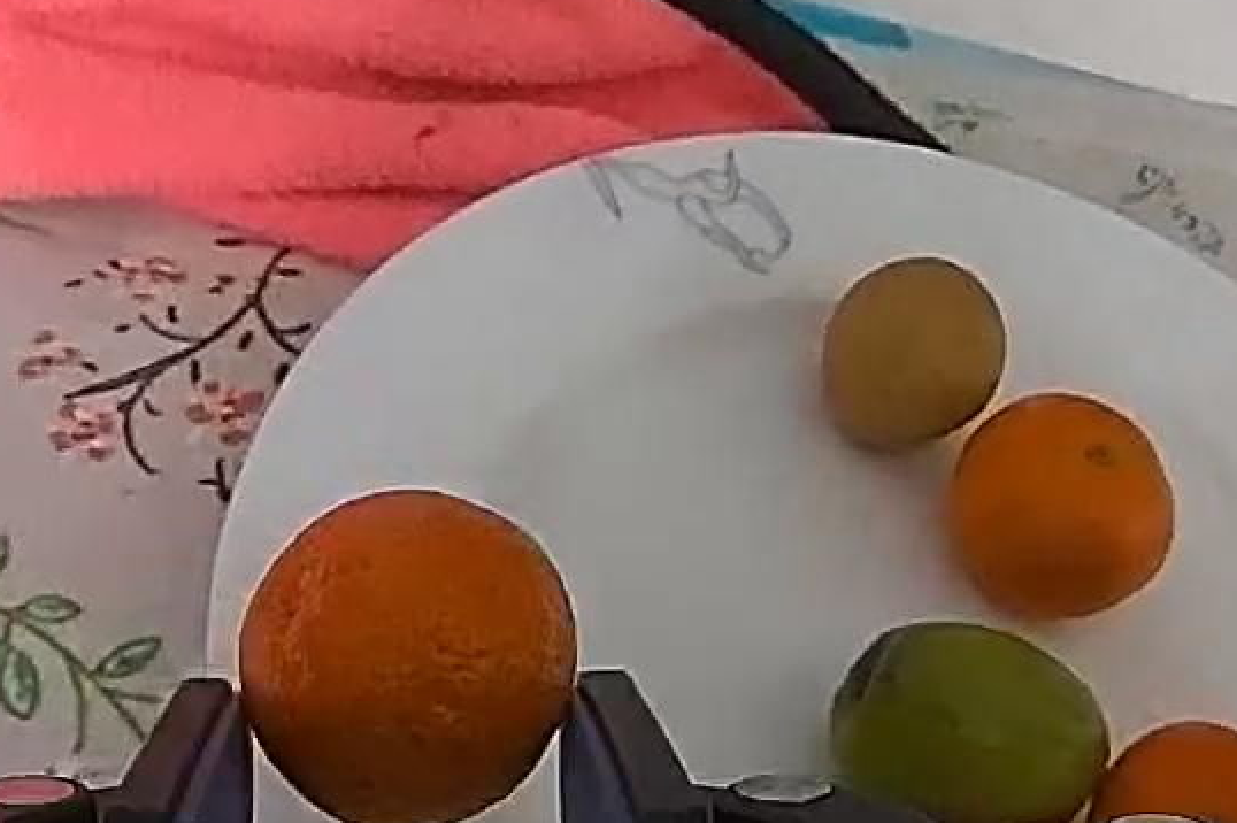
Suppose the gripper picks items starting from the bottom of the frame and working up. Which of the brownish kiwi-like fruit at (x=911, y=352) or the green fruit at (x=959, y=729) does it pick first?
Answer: the green fruit
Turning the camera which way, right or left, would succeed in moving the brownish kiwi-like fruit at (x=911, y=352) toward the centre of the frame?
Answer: right
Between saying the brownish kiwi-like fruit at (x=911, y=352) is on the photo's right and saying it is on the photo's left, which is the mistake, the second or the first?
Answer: the second
